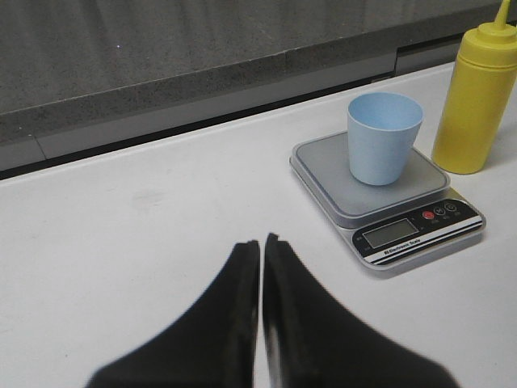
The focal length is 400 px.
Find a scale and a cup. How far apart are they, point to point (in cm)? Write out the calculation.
Scale: pixel (408, 222), depth ~ 42.3 cm
Cup: pixel (384, 119), depth ~ 44.8 cm
Gap across the image ~ 11.5 cm
Depth gap = 44.8 - 42.3 = 2.5 cm
Distance = sqrt(gap across the image**2 + depth gap**2) = sqrt(11.5**2 + 2.5**2) = 11.8 cm
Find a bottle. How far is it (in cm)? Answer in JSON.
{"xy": [485, 66], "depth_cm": 41.2}
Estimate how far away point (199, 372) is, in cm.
5.6
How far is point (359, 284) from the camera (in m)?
0.393
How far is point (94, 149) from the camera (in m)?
0.593
